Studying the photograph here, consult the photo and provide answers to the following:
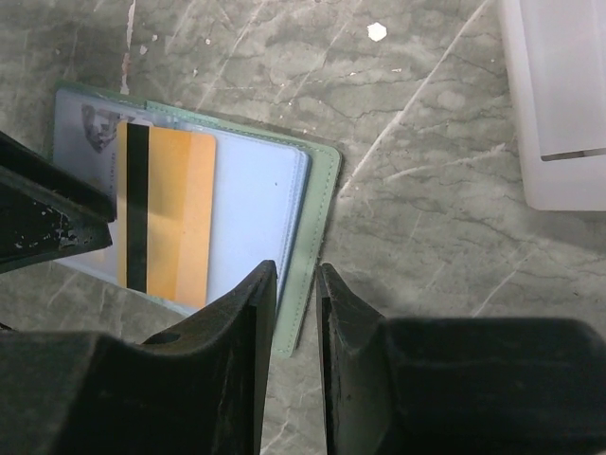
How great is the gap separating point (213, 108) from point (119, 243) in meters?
0.086

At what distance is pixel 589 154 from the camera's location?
0.098 meters

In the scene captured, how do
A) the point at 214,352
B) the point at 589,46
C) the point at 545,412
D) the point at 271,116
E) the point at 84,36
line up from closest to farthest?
the point at 545,412 → the point at 214,352 → the point at 589,46 → the point at 271,116 → the point at 84,36

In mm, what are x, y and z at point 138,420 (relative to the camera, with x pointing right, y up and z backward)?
(-21, -24, -45)

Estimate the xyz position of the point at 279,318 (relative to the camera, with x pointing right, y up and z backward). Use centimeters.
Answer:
(-1.5, -4.6, -18.5)

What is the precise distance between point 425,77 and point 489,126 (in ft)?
0.101

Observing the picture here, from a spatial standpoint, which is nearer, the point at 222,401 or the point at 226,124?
the point at 222,401

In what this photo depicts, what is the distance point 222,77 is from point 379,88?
0.071 meters

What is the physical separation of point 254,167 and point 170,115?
0.175 ft

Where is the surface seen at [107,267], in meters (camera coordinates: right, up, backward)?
(-0.110, -0.023, -0.200)

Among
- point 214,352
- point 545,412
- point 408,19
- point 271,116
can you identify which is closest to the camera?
point 545,412

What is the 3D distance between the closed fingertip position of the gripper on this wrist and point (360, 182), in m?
0.044

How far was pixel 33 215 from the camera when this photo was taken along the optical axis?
147 mm

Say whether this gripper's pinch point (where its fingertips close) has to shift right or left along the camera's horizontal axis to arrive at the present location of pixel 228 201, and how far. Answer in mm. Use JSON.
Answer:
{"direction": "left", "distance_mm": 34}

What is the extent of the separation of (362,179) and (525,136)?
0.065 m

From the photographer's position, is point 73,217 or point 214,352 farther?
point 73,217

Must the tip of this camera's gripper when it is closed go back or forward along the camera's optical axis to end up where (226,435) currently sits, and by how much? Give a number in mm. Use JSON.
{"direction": "back", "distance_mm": 76}

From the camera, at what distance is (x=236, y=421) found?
81 mm

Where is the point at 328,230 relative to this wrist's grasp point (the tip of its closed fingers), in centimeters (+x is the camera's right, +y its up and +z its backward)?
(1.1, 1.4, -1.9)

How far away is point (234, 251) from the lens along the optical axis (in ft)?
0.572

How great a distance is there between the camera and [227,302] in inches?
4.06

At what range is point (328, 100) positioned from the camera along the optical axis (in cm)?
15.7

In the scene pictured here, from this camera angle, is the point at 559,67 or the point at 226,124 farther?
the point at 226,124

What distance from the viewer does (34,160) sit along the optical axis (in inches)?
6.47

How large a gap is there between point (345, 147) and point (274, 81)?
0.043 meters

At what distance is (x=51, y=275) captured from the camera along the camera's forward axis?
22.8 cm

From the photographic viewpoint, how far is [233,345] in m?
0.081
